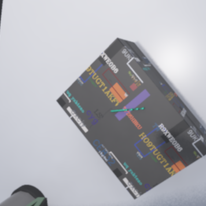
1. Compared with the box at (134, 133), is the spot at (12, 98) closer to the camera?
No
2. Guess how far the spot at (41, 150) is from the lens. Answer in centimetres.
50.3 cm
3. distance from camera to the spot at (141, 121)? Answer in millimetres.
320 mm
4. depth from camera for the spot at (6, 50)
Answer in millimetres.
496 mm
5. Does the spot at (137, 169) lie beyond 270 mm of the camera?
Yes
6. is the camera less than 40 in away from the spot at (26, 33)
Yes
